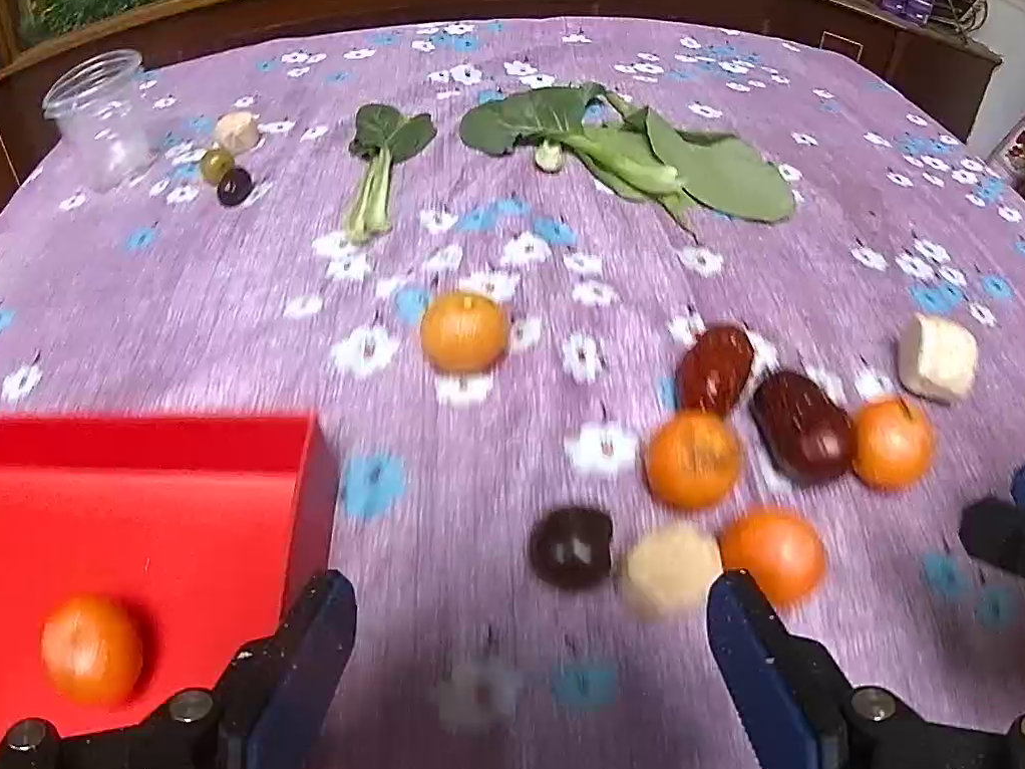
Operator: Cutting away the image from the bottom up, is the lone orange near (463,333) gone before the dark plum?
Robot: No.
Operator: If a horizontal line swept up the image from its bottom edge, which would it touch first, the lone orange near (463,333) or the dark plum?
Robot: The dark plum.
